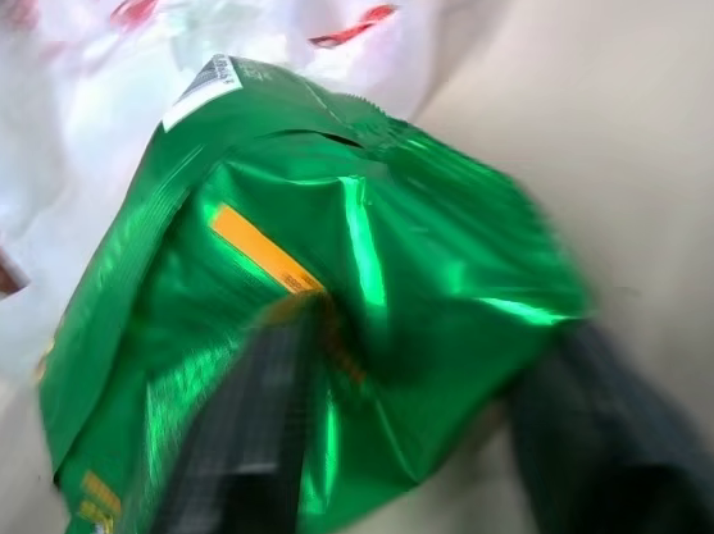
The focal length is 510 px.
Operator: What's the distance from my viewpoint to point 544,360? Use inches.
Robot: 2.6 inches
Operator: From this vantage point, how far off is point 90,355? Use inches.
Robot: 5.0 inches
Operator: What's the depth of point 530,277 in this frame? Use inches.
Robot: 2.7 inches
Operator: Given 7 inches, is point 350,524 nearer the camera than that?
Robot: yep
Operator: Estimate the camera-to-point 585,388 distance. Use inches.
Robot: 2.4 inches
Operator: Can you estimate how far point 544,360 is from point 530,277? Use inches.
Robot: 0.4 inches
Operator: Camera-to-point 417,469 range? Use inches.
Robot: 3.8 inches
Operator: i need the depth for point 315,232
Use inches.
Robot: 3.7 inches
